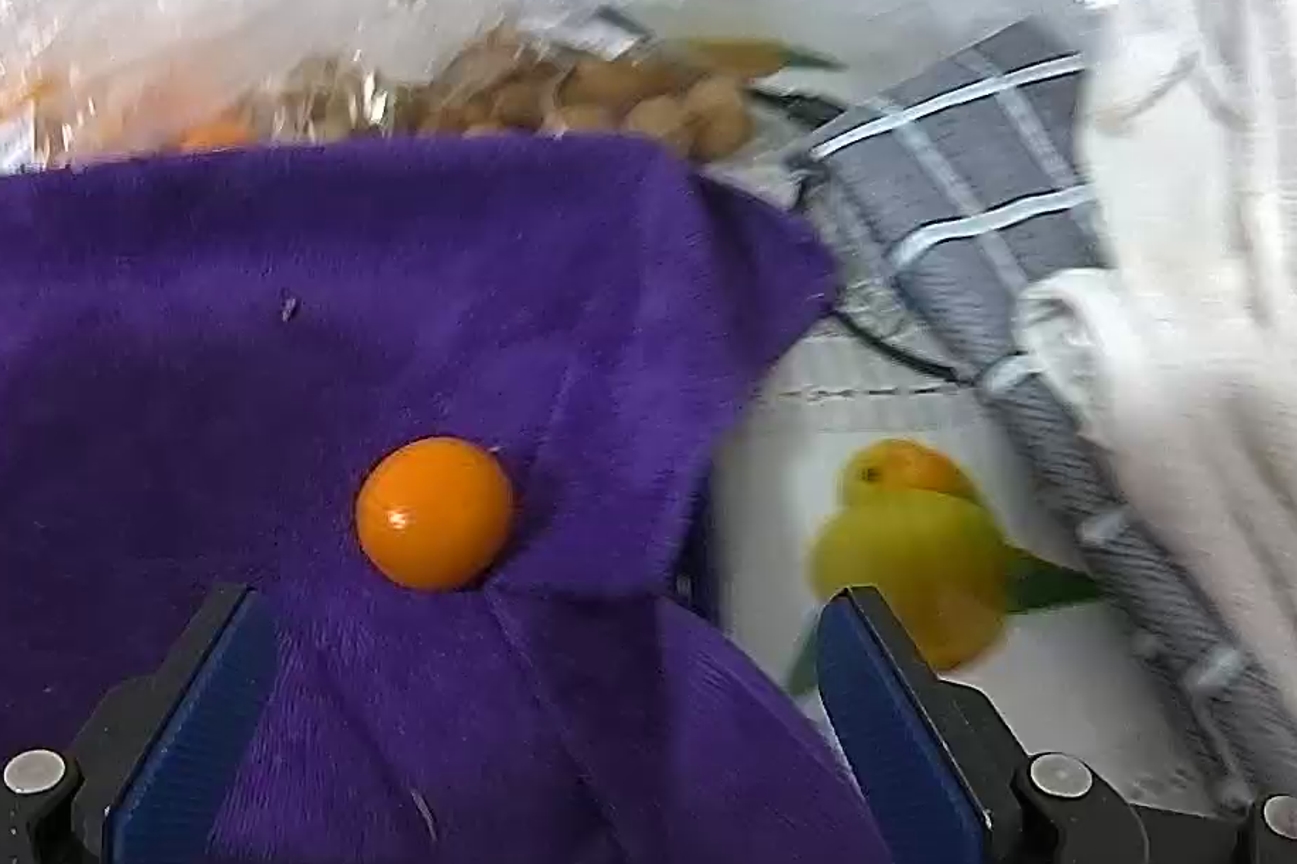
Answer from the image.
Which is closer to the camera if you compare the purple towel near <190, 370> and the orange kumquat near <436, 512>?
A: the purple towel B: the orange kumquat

B

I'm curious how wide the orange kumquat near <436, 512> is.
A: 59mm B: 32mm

B

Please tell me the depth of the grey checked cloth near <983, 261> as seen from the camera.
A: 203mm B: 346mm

A

